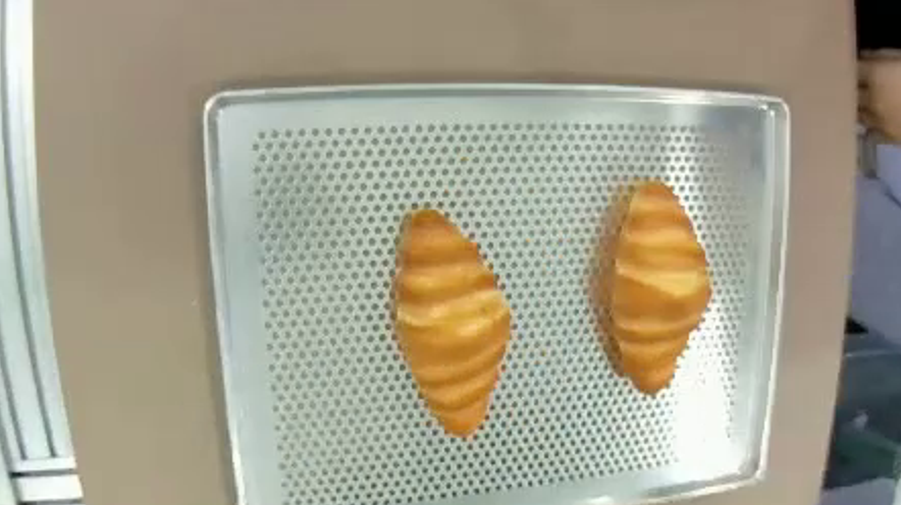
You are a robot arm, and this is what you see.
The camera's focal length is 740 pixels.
the golden croissant at pixel (x=451, y=308) actual length - 0.128 metres
breadth of the golden croissant at pixel (x=451, y=308) - 0.069 metres
